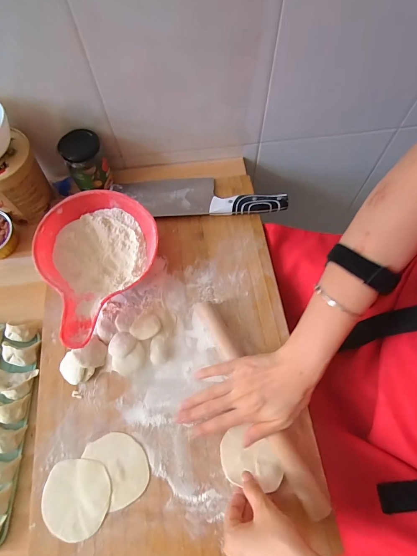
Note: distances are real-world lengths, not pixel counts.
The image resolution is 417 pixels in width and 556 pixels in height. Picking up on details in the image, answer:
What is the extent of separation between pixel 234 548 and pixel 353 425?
0.240 m

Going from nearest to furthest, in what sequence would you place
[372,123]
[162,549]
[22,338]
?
[162,549]
[22,338]
[372,123]

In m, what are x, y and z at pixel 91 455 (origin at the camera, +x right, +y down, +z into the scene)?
(-0.144, 0.218, 0.363)

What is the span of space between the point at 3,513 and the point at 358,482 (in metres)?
0.448

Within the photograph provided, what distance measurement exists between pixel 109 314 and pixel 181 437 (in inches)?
7.54

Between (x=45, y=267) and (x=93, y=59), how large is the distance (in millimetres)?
289

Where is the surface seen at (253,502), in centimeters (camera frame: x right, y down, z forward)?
(4.5, 22.3, 29.5)

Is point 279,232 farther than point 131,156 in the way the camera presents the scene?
No

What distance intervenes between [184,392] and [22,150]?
42.1 centimetres

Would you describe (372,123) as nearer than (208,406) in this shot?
No

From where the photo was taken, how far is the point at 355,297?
0.314 metres

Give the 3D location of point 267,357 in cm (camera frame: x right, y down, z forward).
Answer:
(6.9, 9.6, 36.6)

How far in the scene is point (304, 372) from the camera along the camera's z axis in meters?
0.339

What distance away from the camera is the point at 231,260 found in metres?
0.488

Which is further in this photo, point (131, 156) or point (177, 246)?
point (131, 156)

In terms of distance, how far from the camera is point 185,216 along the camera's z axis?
51.4 centimetres

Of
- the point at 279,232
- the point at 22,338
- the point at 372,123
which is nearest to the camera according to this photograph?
the point at 22,338

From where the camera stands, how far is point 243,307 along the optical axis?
45.2 centimetres

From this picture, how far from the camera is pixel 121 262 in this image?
47.1 cm

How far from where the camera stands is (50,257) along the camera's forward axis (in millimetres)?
434

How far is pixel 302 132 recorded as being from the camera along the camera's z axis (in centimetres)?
56.9

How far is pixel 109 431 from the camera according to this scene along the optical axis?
14.74 inches

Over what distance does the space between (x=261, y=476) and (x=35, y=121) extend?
61.1 centimetres
